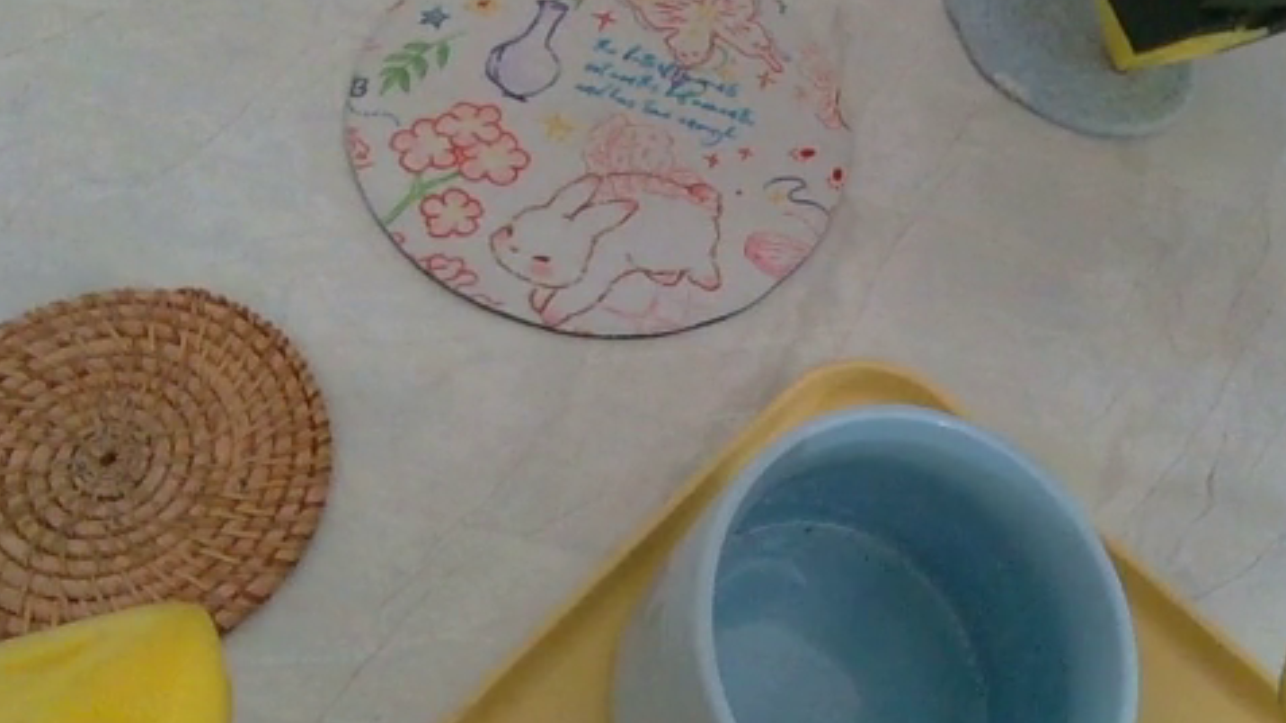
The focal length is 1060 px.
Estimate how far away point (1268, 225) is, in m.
0.41
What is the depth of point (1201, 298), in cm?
38.2
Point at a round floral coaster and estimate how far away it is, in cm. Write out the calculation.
Position in the image: (594, 130)
Opposite edges: (363, 49), (830, 216)
Size in pixels = √((830 − 363)² + (216 − 49)²) = 496 px
Real size ≈ 17.1 cm
Distance = focal length × real size ÷ size in pixels = 1060 × 17.1 ÷ 496 = 36.5 cm
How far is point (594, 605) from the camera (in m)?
0.27
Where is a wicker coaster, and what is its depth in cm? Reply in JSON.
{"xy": [103, 462], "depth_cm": 26.9}
